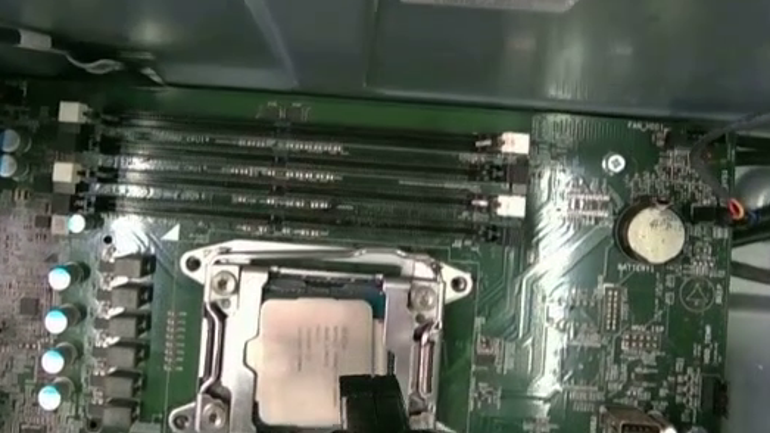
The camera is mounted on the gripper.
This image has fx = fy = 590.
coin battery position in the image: 651,230
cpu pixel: 308,360
